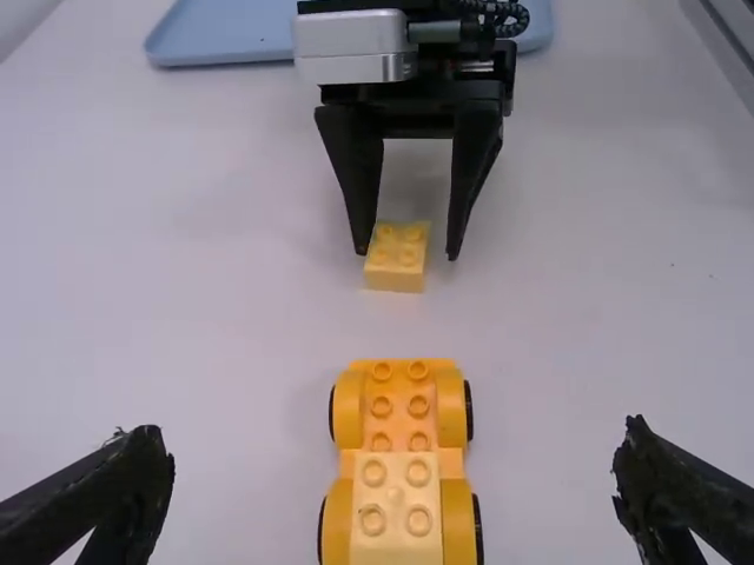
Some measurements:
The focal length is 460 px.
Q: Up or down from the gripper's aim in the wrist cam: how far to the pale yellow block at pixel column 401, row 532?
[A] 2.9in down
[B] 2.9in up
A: [A] 2.9in down
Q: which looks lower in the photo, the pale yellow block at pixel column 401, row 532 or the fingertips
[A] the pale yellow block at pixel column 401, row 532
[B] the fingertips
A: [A] the pale yellow block at pixel column 401, row 532
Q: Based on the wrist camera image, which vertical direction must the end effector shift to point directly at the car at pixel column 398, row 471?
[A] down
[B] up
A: [A] down
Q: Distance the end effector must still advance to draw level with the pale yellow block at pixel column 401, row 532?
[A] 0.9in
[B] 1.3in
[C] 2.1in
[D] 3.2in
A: [B] 1.3in
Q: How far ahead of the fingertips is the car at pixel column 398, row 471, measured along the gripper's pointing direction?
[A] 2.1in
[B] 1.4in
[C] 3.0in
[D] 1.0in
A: [A] 2.1in
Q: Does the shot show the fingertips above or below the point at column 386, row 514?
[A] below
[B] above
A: [B] above
